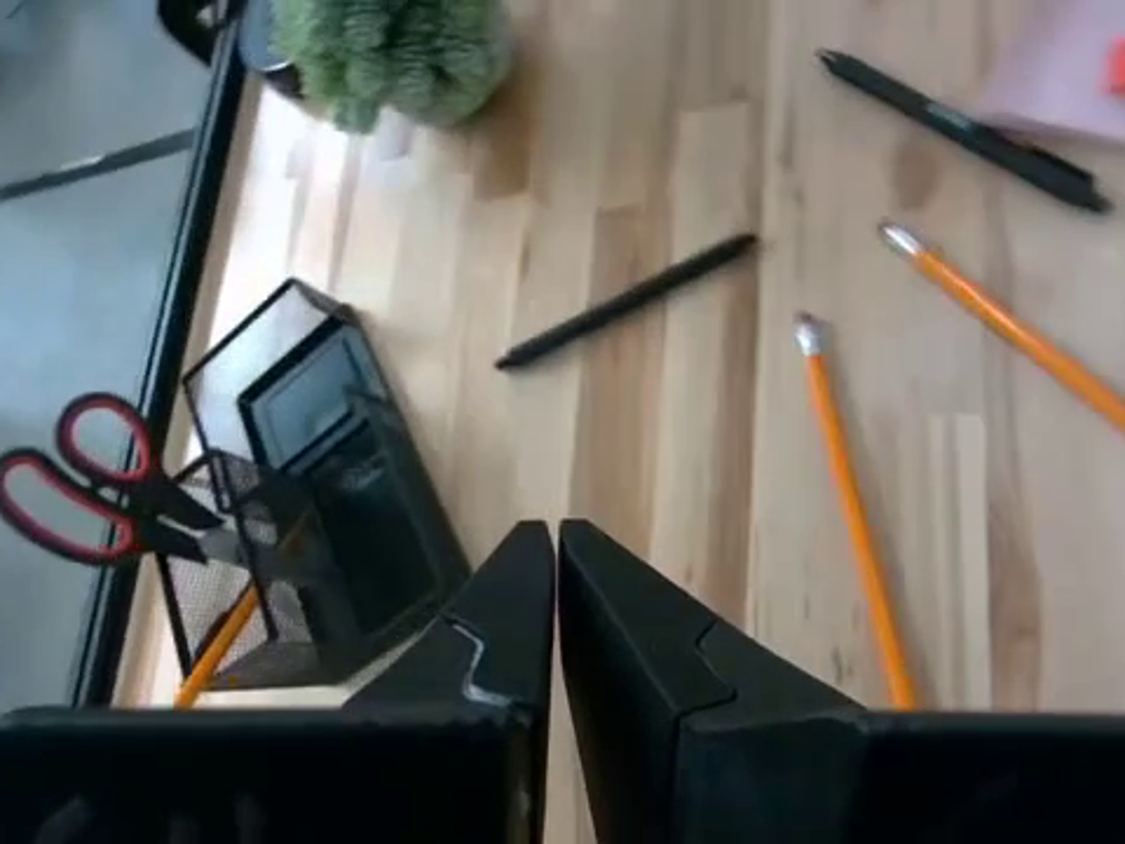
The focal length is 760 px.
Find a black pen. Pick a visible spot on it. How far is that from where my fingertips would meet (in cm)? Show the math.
Where the fingertips would meet: at (567, 561), depth ~ 11.0 cm
Black pen: at (1032, 162), depth ~ 30.1 cm
Forward = object depth - fingertip depth = 30.1 - 11.0 = 19.1 cm
Right of the fingertips ~ 20.4 cm
Down from the fingertips ~ -12.6 cm
Total distance = sqrt(forward**2 + right**2 + down**2) = sqrt(19.1**2 + 20.4**2 + (-12.6)**2) = 30.7 cm
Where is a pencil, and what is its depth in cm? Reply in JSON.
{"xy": [807, 331], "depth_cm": 33.3}
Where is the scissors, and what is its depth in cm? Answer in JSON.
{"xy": [151, 500], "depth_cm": 34.0}
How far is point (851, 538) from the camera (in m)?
0.307
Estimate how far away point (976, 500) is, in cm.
28.9
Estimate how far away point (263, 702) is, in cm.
43.6
